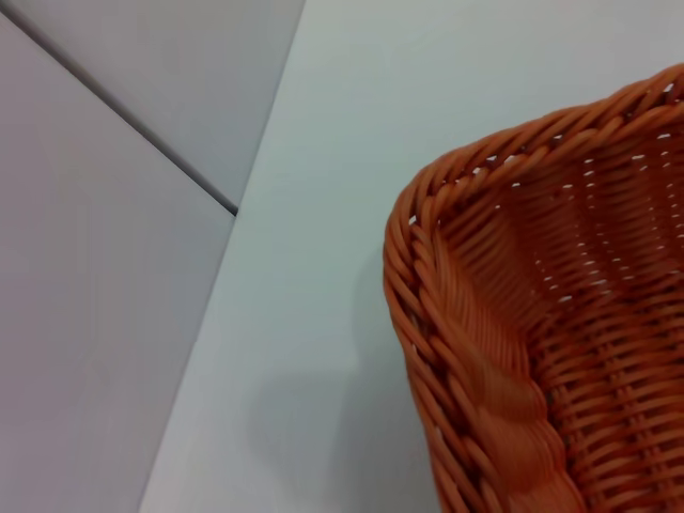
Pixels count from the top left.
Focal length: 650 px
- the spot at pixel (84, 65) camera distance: 23 cm.
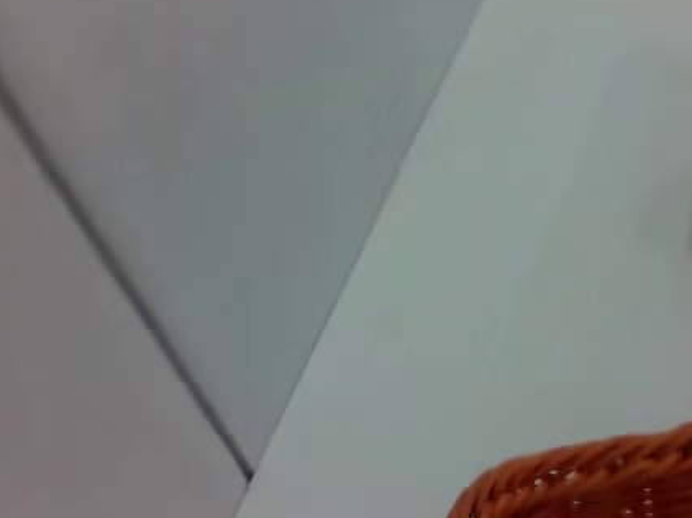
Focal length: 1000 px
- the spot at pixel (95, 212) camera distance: 30 cm.
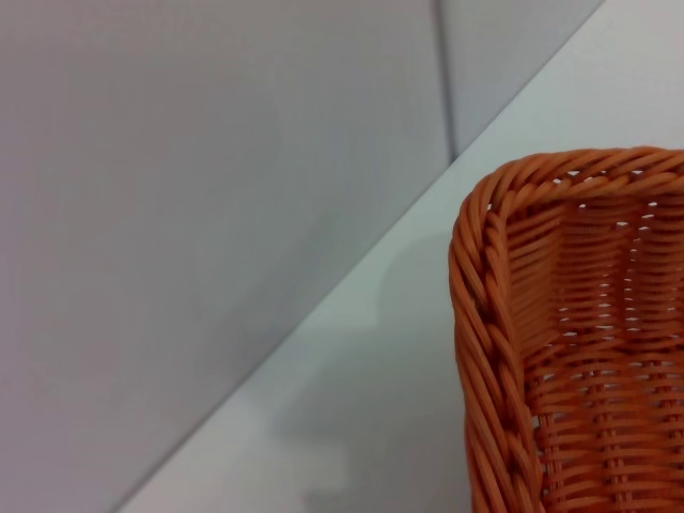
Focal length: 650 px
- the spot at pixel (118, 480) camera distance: 28 cm.
